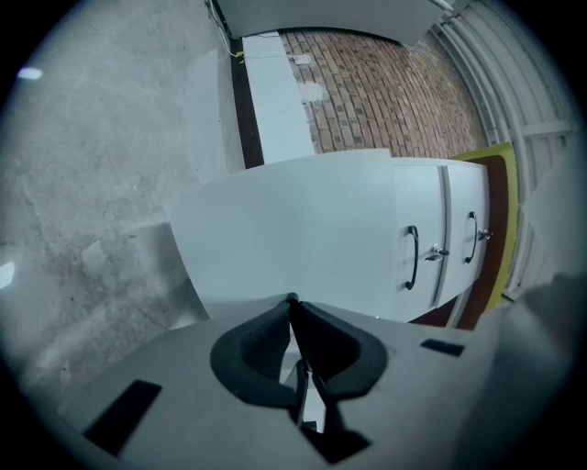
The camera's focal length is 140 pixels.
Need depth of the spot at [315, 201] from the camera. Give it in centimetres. roughly 11 centimeters
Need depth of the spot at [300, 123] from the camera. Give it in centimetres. roughly 60 centimeters
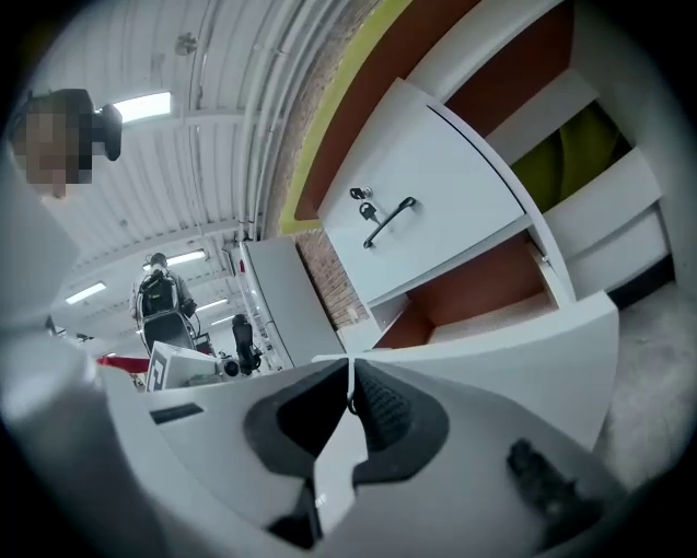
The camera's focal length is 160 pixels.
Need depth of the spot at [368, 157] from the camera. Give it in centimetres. roughly 23 centimeters
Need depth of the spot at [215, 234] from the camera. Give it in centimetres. roughly 258 centimeters
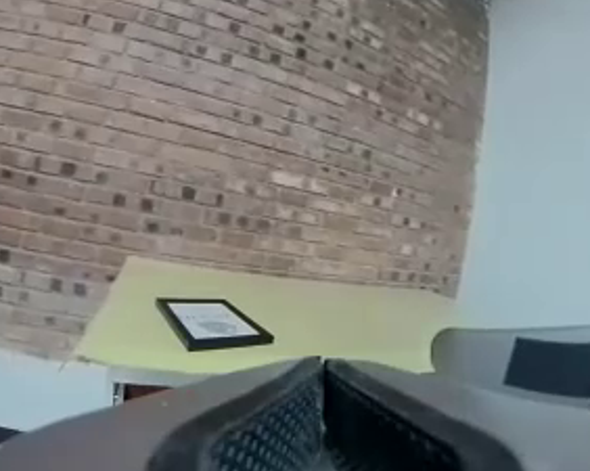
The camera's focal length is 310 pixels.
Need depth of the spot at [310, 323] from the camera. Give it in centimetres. roughly 69 centimeters
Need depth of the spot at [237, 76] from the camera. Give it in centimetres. roughly 98 centimeters
